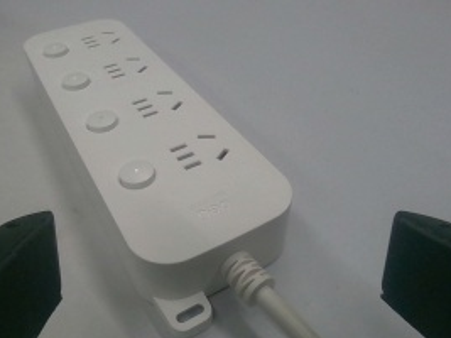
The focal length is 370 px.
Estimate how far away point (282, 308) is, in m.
0.12
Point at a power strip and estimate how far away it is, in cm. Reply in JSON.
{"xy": [196, 196], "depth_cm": 14.1}
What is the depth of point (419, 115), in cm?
22.3
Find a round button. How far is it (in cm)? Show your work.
Position in the image: (137, 173)
Edges: (119, 174), (154, 174)
Apparent span = 154 - 119 = 35 px
Physical span ~ 1.4 cm
Distance = focal length * physical span / apparent span = 370 * 1.4 / 35 = 14.8 cm
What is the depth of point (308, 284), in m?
0.15
